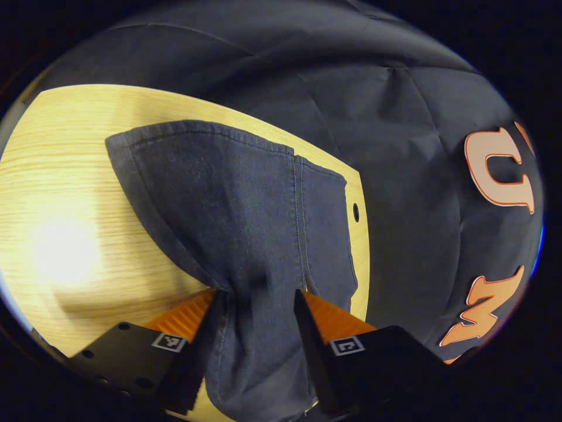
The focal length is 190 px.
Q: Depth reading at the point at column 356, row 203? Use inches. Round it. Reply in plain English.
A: Roughly 22 inches from the viewpoint.
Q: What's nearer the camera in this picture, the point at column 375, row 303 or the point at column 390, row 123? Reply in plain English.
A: The point at column 390, row 123.
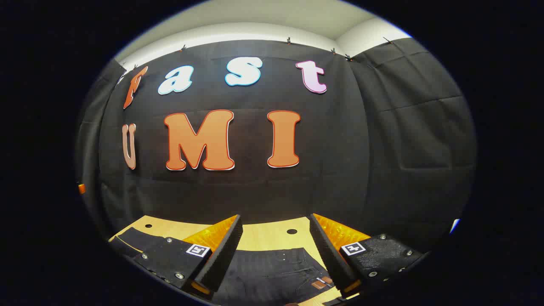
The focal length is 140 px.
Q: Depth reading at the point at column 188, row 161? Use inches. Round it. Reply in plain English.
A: Roughly 21 inches from the viewpoint.
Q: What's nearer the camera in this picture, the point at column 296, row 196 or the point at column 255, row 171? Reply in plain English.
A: The point at column 255, row 171.
